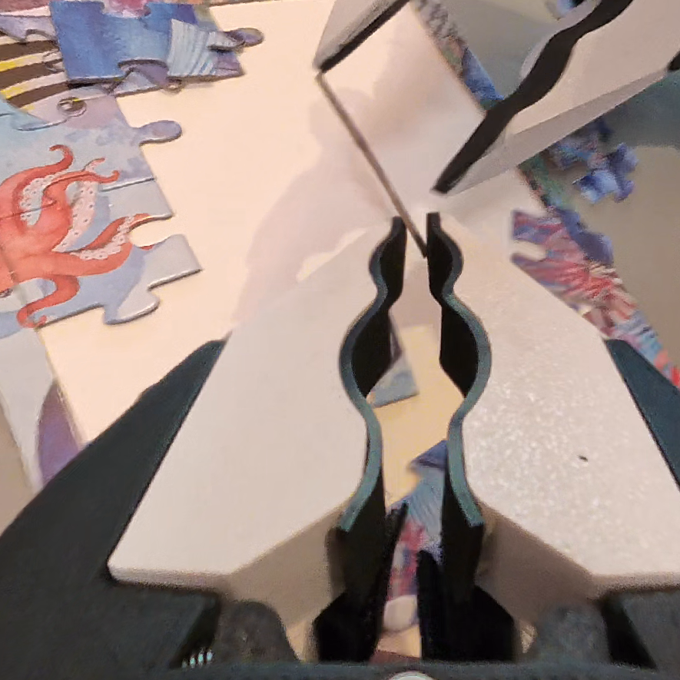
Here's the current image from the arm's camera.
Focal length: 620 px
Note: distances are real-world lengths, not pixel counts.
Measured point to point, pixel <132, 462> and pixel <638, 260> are 24.0 cm apart.
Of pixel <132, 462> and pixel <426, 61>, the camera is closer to pixel <132, 462>.
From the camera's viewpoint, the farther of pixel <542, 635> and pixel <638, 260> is pixel <638, 260>.
